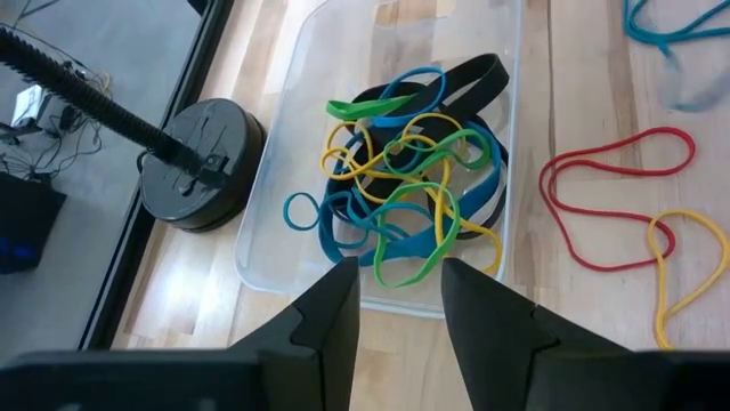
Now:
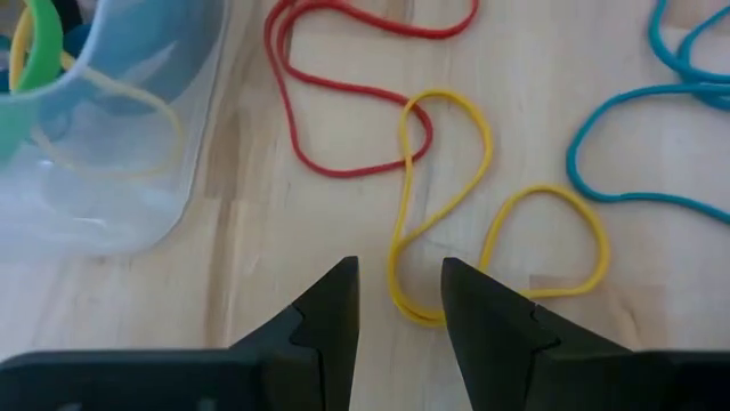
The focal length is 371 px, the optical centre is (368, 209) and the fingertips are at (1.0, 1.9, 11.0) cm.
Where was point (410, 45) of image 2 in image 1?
[644, 182]
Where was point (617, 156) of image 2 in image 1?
out of view
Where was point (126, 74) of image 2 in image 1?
[472, 217]
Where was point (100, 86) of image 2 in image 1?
[466, 226]
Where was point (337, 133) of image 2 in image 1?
[600, 242]
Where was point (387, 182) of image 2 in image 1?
[644, 273]
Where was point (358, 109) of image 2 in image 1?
[613, 226]
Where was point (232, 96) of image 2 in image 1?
[523, 223]
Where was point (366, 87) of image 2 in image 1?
[618, 212]
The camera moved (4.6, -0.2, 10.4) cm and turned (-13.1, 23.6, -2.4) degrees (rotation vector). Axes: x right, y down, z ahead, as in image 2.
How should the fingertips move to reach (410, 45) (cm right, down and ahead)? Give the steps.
In image 1: (644, 182)
Lens distortion: small
Without the rotation = (644, 182) rotated by (13.1, -23.6, 2.4) degrees = (461, 113)
Shift in y = 113 - 45 = 68 px
Pixels from centre = 113 - 209 = -96 px
Depth = (focal length * move down - pixels from centre * move ahead) / shift = (371 * (-0.2) - (-96) * 10.4) / 68 = (-74.2 - (-998.4)) / 68 = 924.2 / 68 = 13.6 cm
Right of the camera = (x - centre x) * depth / focal length = (410 - 368) * 13.6 / 371 = 1.5 cm
Down from the camera = (y - centre y) * depth / focal length = (45 - 209) * 13.6 / 371 = -6.0 cm
Offset = (right, down, depth) - fingertips = (1.5, -6.0, 13.6) - (1.0, 1.9, 11.0) = (0.5, -7.9, 2.6) cm
Is that point where the fingertips would close? no
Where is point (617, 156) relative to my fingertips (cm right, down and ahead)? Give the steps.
In image 1: out of view, so can't triangulate
Depth by eye: about 12.4 cm
Right of the camera = (x - centre x) * depth / focal length = (617 - 368) * 12.4 / 371 = 8.3 cm
Down from the camera = (y - centre y) * depth / focal length = (156 - 209) * 12.4 / 371 = -1.8 cm
Offset = (right, down, depth) - fingertips = (8.3, -1.8, 12.4) - (1.0, 1.9, 11.0) = (7.3, -3.7, 1.4) cm
Is that point where the fingertips would close? no
